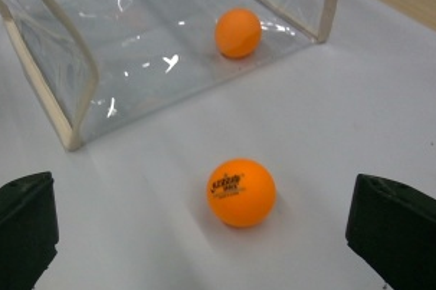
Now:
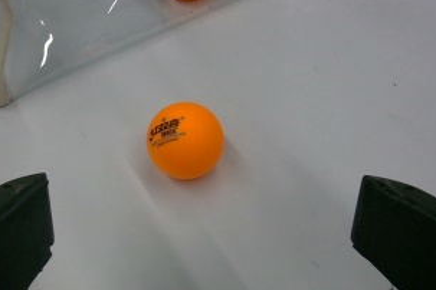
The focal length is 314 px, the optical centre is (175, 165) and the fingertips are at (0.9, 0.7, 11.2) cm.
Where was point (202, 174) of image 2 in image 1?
[255, 223]
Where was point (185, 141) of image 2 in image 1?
[244, 195]
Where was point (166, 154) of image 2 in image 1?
[226, 205]
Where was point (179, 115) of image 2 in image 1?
[239, 172]
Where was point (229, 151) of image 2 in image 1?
[280, 204]
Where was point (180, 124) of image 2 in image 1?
[241, 180]
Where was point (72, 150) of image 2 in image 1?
[136, 193]
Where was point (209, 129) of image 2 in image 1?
[264, 185]
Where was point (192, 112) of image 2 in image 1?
[250, 169]
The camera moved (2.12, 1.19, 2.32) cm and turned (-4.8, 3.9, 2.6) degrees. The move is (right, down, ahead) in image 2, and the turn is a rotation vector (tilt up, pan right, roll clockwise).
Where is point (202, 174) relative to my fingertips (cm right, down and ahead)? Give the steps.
Match in image 1: (255, 223)
Lens distortion: small
With the camera's turn undone = (255, 223) rotated by (4.8, -3.9, -2.6) degrees = (234, 192)
Shift in x = 234 - 202 = 32 px
Pixels from centre = 234 - 175 = 59 px
Depth = (focal length · move right - pixels from centre · move ahead) / shift = (314 · 2.12 - 59 · 2.32) / 32 = (665.68 - 136.88) / 32 = 528.8 / 32 = 16.5 cm
Right of the camera = (x - centre x) · depth / focal length = (202 - 175) · 16.5 / 314 = 1.4 cm
Down from the camera = (y - centre y) · depth / focal length = (174 - 165) · 16.5 / 314 = 0.5 cm
Offset = (right, down, depth) - fingertips = (1.4, 0.5, 16.5) - (0.9, 0.7, 11.2) = (0.5, -0.2, 5.3) cm
Between the fingers? no
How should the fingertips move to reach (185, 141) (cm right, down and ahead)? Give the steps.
Match in image 1: (244, 195)
Lens distortion: small
With the camera's turn undone = (244, 195) rotated by (4.8, -3.9, -2.6) degrees = (222, 166)
Shift in x = 222 - 185 = 37 px
Pixels from centre = 222 - 175 = 47 px
Depth = (focal length · move right - pixels from centre · move ahead) / shift = (314 · 2.12 - 47 · 2.32) / 37 = (665.68 - 109.04) / 37 = 556.64 / 37 = 15.0 cm
Right of the camera = (x - centre x) · depth / focal length = (185 - 175) · 15.0 / 314 = 0.5 cm
Down from the camera = (y - centre y) · depth / focal length = (141 - 165) · 15.0 / 314 = -1.1 cm
Offset = (right, down, depth) - fingertips = (0.5, -1.1, 15.0) - (0.9, 0.7, 11.2) = (-0.4, -1.8, 3.8) cm
Between the fingers? no
